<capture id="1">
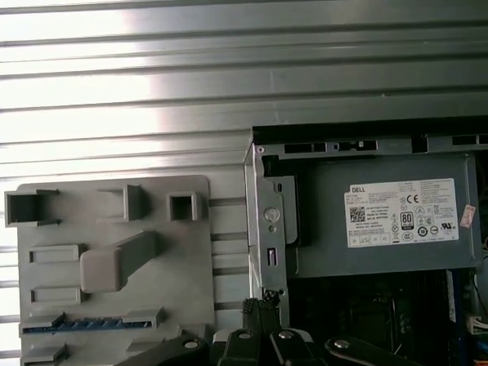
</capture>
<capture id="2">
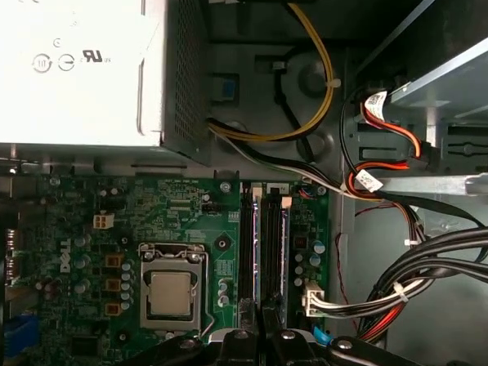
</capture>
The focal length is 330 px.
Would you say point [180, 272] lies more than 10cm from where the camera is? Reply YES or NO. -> YES
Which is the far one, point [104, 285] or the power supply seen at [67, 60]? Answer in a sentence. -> Given point [104, 285] and the power supply seen at [67, 60], the farther one from the lens is point [104, 285].
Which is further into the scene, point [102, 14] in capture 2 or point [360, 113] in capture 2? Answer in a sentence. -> Comparing point [102, 14] in capture 2 with point [360, 113] in capture 2, the object at greater depth is point [360, 113] in capture 2.
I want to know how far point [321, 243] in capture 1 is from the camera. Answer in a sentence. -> The range from the camera to point [321, 243] in capture 1 is 21.8cm.
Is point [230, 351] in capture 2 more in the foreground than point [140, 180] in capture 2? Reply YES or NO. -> YES
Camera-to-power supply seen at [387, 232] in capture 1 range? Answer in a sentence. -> The distance from the camera to the power supply seen at [387, 232] in capture 1 is 22.0cm.
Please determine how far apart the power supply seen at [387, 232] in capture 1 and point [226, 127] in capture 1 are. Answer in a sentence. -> From the power supply seen at [387, 232] in capture 1 to point [226, 127] in capture 1 it is 22.0cm.
